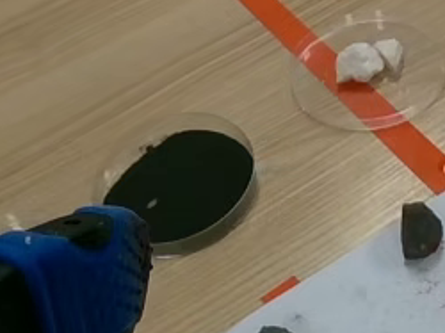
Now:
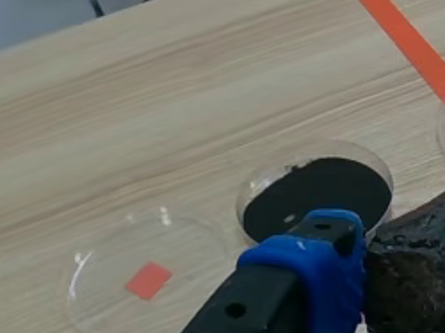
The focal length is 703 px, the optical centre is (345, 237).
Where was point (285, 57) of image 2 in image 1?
[122, 27]
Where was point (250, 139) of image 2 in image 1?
[97, 123]
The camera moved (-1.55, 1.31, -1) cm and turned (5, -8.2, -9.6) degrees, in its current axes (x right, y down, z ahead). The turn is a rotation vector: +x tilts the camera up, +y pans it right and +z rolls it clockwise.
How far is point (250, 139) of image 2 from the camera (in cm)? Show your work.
In image 1: (97, 123)
Lens distortion: small
Without the rotation = (97, 123) rotated by (-5, 8.2, 9.6) degrees = (223, 159)
Parallax in x = 223 - 250 = -27 px
Pixels from centre = 223 - 345 = -122 px
Depth = (focal length × move right - pixels from centre × move ahead) / parallax = (703 × (-1.55) - (-122) × (-1)) / (-27) = (-1089.65 - 122) / (-27) = -1211.65 / (-27) = 44.9 cm
